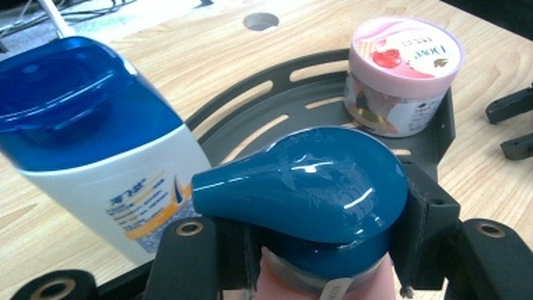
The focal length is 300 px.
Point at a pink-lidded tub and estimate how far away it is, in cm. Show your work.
Location: (406, 52)
Opposite edges: (349, 51), (442, 98)
Size in the image = √((442 - 349)² + (98 - 51)²) = 104 px
Physical size ≈ 8.9 cm
Distance = focal length × physical size / size in the image = 300 × 8.9 / 104 = 25.7 cm
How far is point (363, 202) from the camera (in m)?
0.07
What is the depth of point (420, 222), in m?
0.07
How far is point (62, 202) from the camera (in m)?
0.10
